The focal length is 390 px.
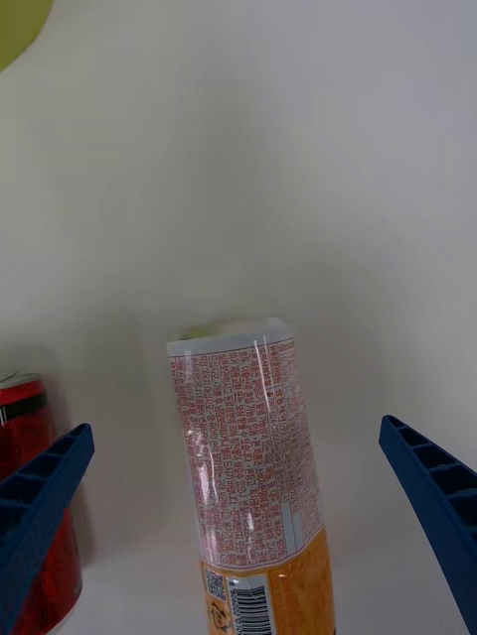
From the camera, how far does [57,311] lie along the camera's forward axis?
0.192 metres

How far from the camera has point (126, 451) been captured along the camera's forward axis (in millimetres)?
191

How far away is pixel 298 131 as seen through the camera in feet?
0.611

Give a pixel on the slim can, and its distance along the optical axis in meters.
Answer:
[253, 466], 0.136 meters

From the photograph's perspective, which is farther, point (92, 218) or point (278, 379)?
point (92, 218)

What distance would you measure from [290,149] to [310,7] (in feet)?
0.227

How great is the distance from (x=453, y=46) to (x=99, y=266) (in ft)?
0.653

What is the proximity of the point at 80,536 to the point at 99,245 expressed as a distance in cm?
14.5

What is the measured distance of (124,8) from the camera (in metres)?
0.189

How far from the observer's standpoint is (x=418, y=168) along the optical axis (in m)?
0.184

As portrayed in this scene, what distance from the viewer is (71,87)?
191mm

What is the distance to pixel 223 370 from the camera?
136mm

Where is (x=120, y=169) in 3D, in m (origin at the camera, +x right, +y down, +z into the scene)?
(-0.057, -0.073, 0.190)

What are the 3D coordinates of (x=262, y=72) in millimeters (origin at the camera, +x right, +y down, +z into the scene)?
(12, -119, 187)

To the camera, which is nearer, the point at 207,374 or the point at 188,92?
the point at 207,374

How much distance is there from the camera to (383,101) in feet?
0.605

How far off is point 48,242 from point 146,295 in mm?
56

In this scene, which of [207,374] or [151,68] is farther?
[151,68]
